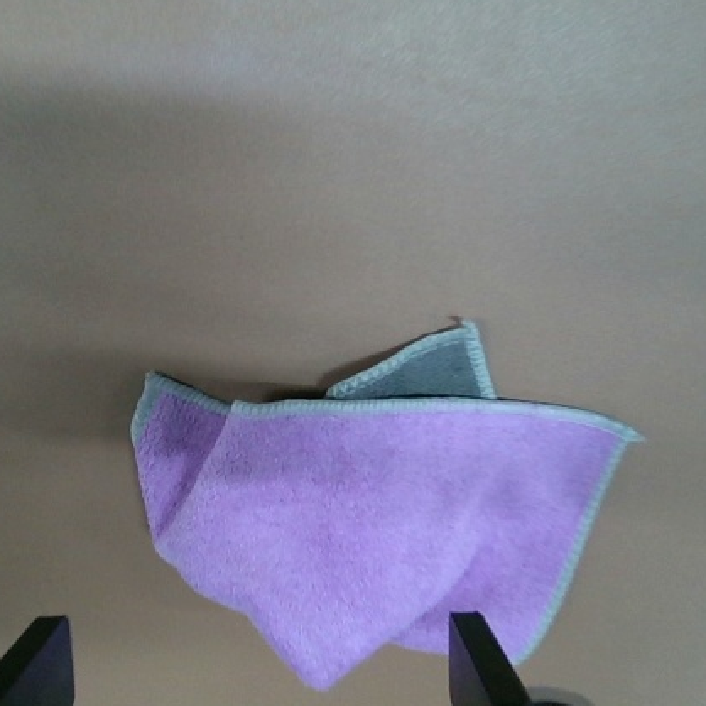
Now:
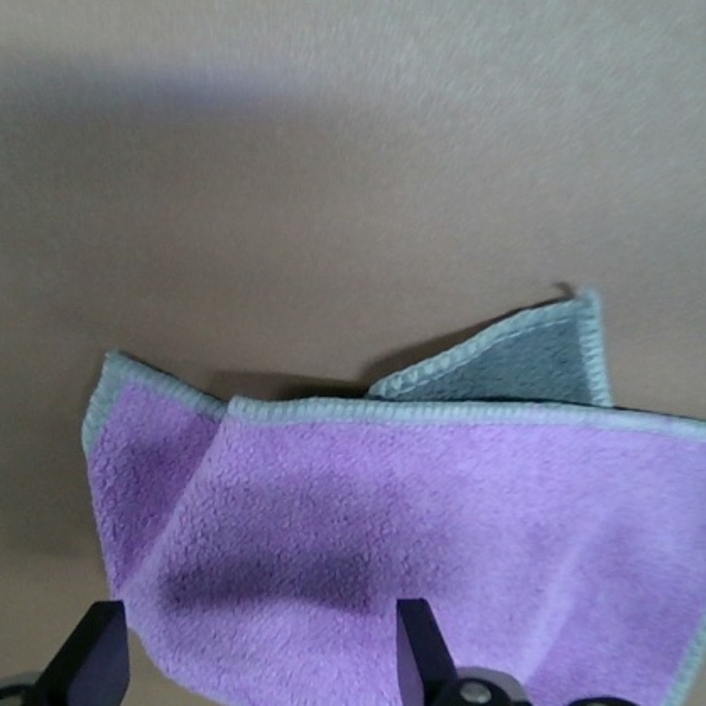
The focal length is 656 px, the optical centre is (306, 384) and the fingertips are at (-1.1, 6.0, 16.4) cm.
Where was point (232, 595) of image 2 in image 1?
[238, 535]
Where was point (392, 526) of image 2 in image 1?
[345, 484]
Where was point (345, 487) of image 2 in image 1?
[311, 458]
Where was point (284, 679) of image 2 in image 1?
[275, 590]
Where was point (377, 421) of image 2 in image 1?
[331, 413]
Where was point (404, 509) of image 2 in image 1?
[352, 472]
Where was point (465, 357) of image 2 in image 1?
[389, 368]
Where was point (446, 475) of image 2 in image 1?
[380, 448]
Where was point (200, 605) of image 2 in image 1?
[216, 541]
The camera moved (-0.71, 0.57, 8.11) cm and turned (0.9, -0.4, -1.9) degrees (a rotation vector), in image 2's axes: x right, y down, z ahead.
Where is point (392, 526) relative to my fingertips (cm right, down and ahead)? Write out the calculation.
In image 1: (345, 484)
Lens distortion: small
With the camera's turn undone = (345, 484) rotated by (-0.9, 0.4, 1.9) degrees = (346, 496)
Disparity in x = 346 - 392 = -46 px
Pixels from centre = 346 - 306 = 40 px
Depth = (focal length · move right - pixels from centre · move ahead) / disparity = (656 · (-0.71) - 40 · 8.11) / (-46) = (-465.76 - 324.4) / (-46) = -790.16 / (-46) = 17.2 cm
Right of the camera = (x - centre x) · depth / focal length = (392 - 306) · 17.2 / 656 = 2.3 cm
Down from the camera = (y - centre y) · depth / focal length = (526 - 384) · 17.2 / 656 = 3.7 cm
From the fingertips = (right, down, depth) - fingertips = (2.3, 3.7, 17.2) - (-1.1, 6.0, 16.4) = (3.4, -2.3, 0.8) cm
Between the fingers? no
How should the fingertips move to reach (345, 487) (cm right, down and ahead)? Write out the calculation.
In image 1: (311, 458)
Lens distortion: small
With the camera's turn undone = (311, 458) rotated by (-0.9, 0.4, 1.9) degrees = (313, 469)
Disparity in x = 313 - 345 = -32 px
Pixels from centre = 313 - 306 = 7 px
Depth = (focal length · move right - pixels from centre · move ahead) / disparity = (656 · (-0.71) - 7 · 8.11) / (-32) = (-465.76 - 56.77) / (-32) = -522.53 / (-32) = 16.3 cm
Right of the camera = (x - centre x) · depth / focal length = (345 - 306) · 16.3 / 656 = 1.0 cm
Down from the camera = (y - centre y) · depth / focal length = (487 - 384) · 16.3 / 656 = 2.6 cm
From the fingertips = (right, down, depth) - fingertips = (1.0, 2.6, 16.3) - (-1.1, 6.0, 16.4) = (2.1, -3.4, -0.1) cm
Between the fingers? no
